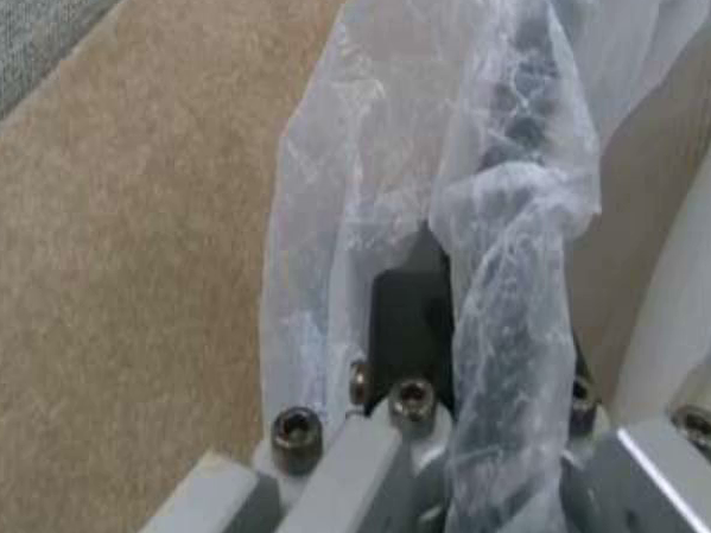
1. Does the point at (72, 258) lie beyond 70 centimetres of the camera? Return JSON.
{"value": false}
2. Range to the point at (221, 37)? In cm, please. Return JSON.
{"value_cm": 53.5}
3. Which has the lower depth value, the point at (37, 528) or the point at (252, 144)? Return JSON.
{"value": "point at (37, 528)"}
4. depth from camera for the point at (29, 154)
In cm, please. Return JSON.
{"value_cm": 46.4}
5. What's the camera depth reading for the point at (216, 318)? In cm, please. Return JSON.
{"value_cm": 42.3}
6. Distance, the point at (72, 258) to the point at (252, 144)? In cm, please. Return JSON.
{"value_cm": 15.0}
